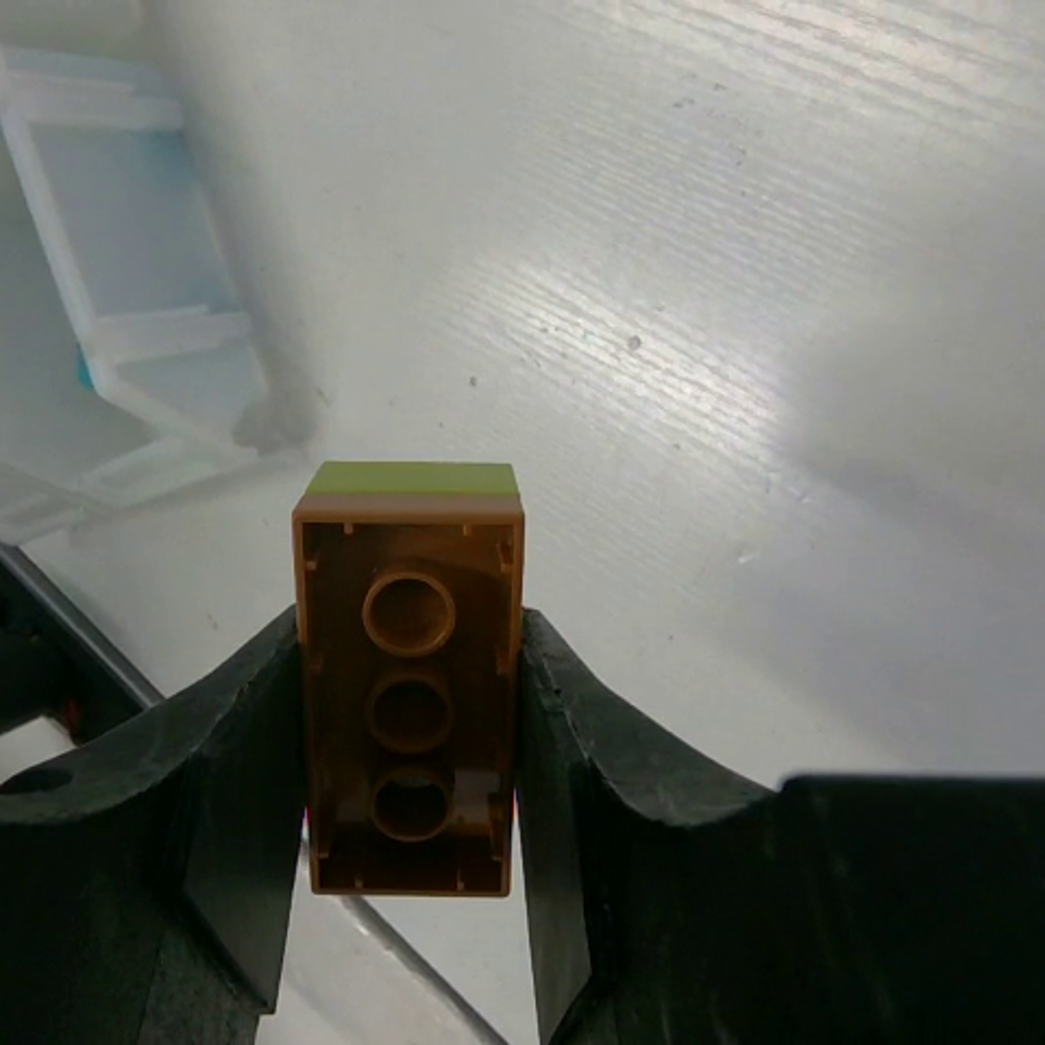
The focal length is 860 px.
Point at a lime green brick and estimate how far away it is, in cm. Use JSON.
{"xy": [338, 477], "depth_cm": 13.7}
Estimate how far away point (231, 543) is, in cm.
41.3
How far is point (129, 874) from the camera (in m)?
0.061
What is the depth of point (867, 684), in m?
0.239
